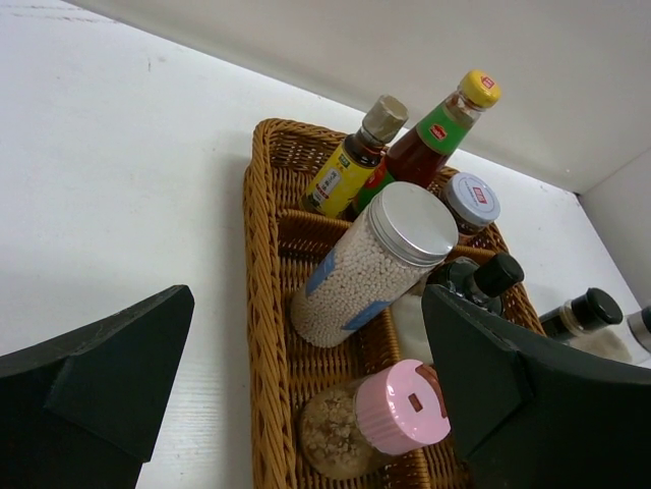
the spot at (579, 438) depth: 2.4 in
depth of the spot at (148, 269): 12.5 in
distance camera to the spot at (599, 426): 2.2 in
true distance the spot at (534, 394) to the spot at (485, 97): 11.5 in
the spot at (534, 394) depth: 2.8 in
camera range to the spot at (485, 97): 12.1 in
the spot at (577, 345) z distance from camera: 19.3 in
the spot at (148, 269) to the spot at (577, 345) dist: 19.8 in
